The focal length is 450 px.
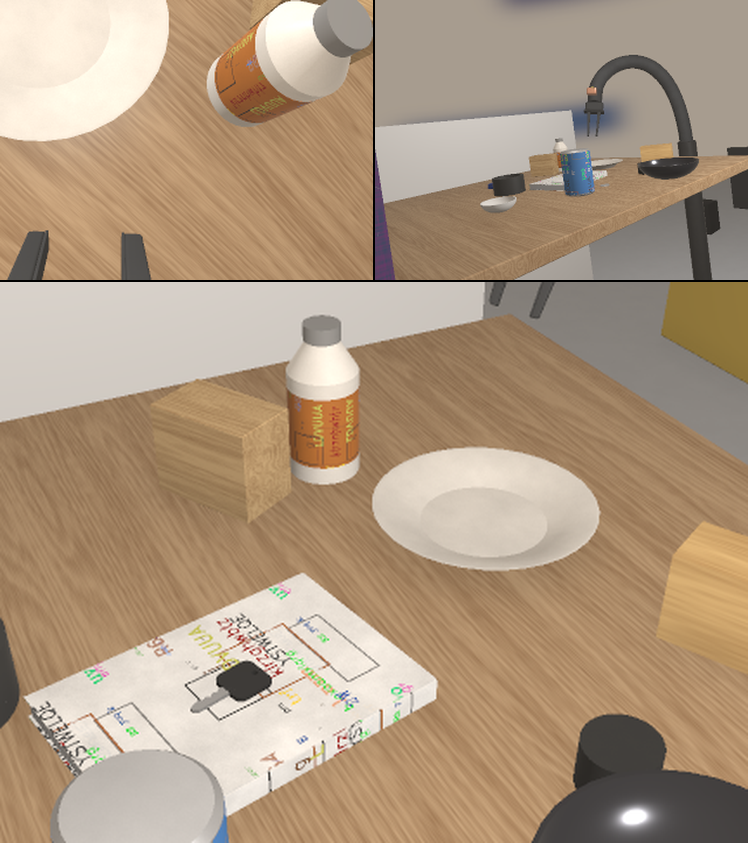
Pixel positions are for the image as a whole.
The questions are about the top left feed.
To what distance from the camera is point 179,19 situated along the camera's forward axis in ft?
1.067

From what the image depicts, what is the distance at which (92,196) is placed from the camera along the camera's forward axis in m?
0.283

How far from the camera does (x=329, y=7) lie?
210mm

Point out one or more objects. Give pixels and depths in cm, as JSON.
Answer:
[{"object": "plate", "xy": [40, 24], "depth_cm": 28.6}, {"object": "bottle", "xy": [288, 59], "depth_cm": 23.3}]

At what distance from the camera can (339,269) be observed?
33.6cm

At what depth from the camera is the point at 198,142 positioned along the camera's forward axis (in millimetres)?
313

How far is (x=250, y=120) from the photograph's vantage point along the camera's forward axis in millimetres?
308

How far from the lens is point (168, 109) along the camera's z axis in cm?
31.0
